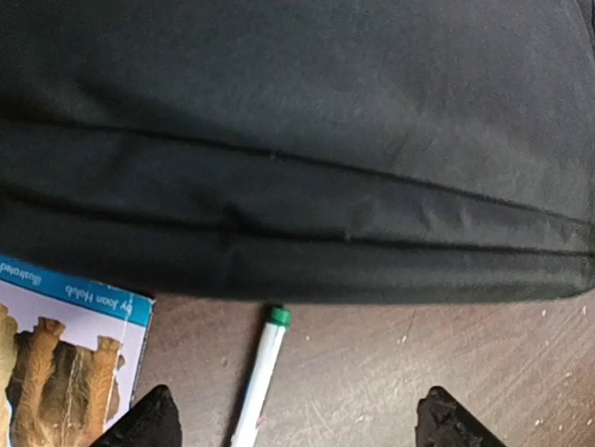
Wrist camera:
How far must the end effector move forward until its tips are level with the book, in cm? Answer: 2.6
How far is the book displaced sideways from the gripper fingers, in cm? Answer: left: 10.9
